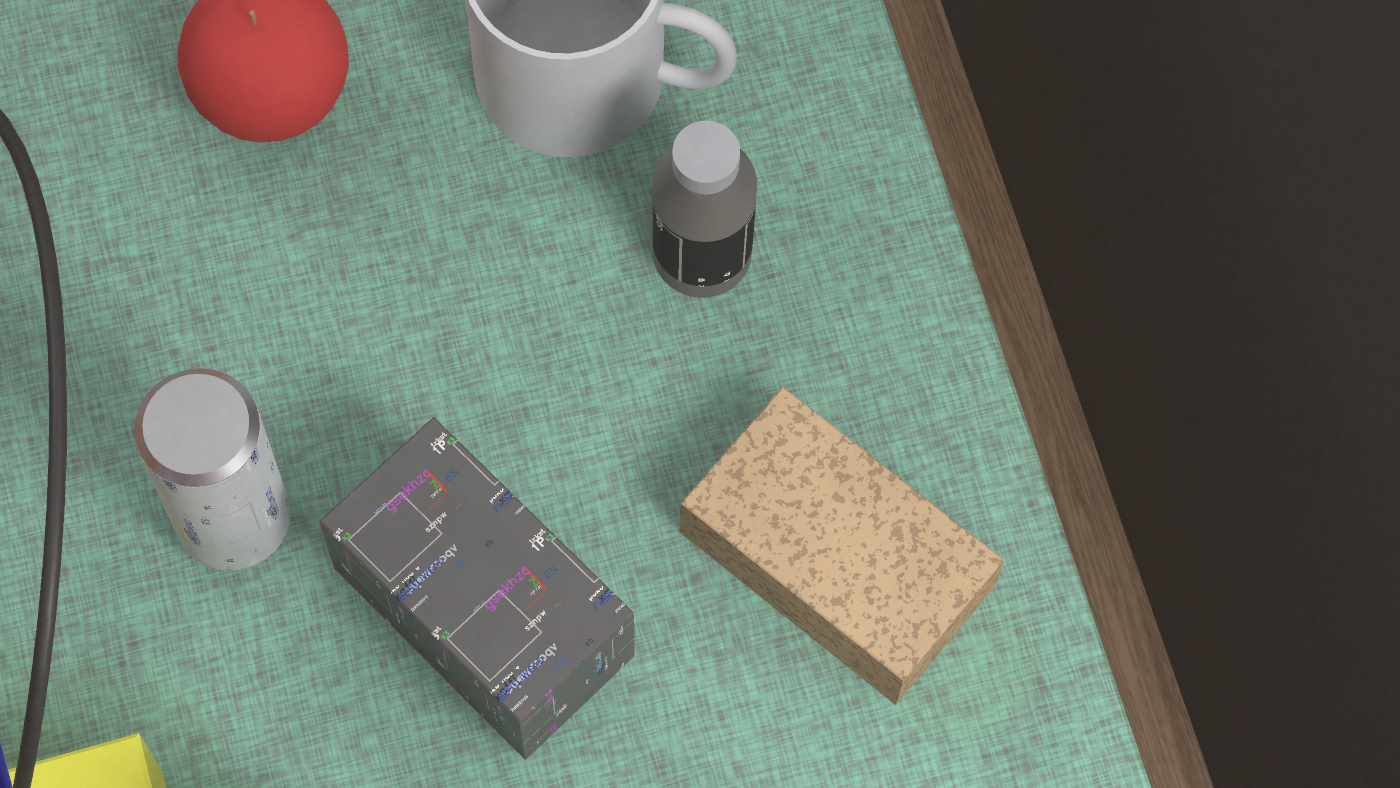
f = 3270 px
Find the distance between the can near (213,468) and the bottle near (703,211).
0.25 m.
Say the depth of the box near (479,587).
1.42 m.
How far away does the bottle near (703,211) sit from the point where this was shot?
1.46 m.
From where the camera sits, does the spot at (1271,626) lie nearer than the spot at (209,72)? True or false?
False.
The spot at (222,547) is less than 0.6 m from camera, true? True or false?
False.
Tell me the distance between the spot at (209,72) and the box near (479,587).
0.28 m.
